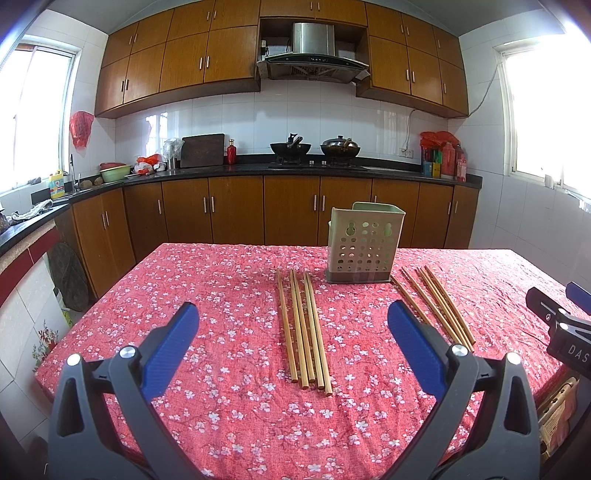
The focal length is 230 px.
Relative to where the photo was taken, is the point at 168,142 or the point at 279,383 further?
the point at 168,142

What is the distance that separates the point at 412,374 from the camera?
21.4cm

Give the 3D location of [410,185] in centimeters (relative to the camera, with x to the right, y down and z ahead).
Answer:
(88.0, -42.4, 153.9)

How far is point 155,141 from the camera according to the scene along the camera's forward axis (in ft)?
5.896

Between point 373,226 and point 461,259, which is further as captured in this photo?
point 461,259

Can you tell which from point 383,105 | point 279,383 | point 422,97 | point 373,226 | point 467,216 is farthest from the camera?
point 383,105

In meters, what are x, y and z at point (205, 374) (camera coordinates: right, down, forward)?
(-0.104, 0.155, 0.215)

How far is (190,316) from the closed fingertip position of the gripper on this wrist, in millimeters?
60

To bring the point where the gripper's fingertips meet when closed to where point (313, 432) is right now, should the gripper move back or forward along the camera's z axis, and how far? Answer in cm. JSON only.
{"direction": "forward", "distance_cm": 2.8}

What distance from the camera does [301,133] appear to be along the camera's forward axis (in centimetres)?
189.2

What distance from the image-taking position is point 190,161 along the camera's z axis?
1.830 m

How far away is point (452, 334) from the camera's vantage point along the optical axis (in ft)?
0.863

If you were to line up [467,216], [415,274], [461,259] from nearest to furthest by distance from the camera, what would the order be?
1. [415,274]
2. [461,259]
3. [467,216]

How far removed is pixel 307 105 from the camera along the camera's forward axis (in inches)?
70.86

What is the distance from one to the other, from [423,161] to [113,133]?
10.832 ft

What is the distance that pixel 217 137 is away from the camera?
180.1 cm

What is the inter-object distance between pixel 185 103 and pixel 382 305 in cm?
229.6

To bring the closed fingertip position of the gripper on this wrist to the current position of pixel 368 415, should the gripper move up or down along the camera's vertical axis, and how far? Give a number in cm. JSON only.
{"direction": "down", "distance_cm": 14.3}

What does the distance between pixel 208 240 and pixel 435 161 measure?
7.253ft

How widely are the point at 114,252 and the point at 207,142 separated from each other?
123.4 cm

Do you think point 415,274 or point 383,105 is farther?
point 383,105

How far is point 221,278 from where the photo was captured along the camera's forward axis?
0.421m

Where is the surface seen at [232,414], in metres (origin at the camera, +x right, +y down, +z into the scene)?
(-0.063, 0.173, 0.172)

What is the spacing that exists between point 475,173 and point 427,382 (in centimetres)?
240.5

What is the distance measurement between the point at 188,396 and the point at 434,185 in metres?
1.943

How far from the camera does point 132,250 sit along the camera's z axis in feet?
5.075

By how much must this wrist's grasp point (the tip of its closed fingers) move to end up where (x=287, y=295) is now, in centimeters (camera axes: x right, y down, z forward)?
(-1.3, 5.8, 25.2)
